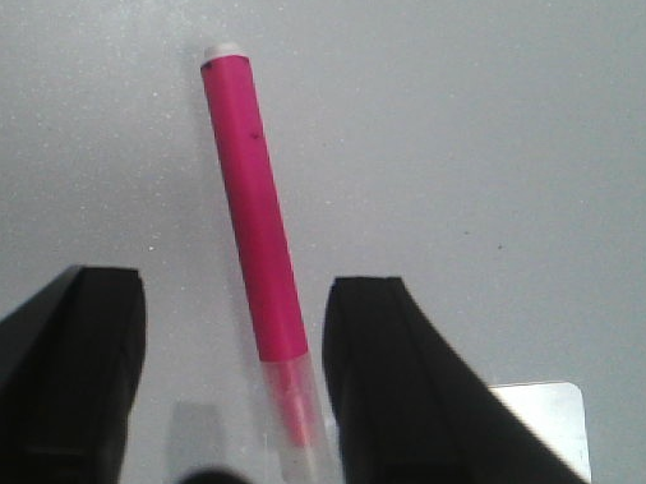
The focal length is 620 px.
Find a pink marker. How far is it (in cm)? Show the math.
Pixel: (226, 69)
Edges: (243, 273), (290, 264)
Span in the image = √((290 - 243)² + (273 - 264)²) = 48 px
Real span ≈ 1.4 cm
Distance from the camera = focal length × real span / span in the image = 620 × 1.4 / 48 = 18.1 cm
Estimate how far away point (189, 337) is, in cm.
19.6
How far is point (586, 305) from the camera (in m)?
0.199
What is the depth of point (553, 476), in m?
0.068
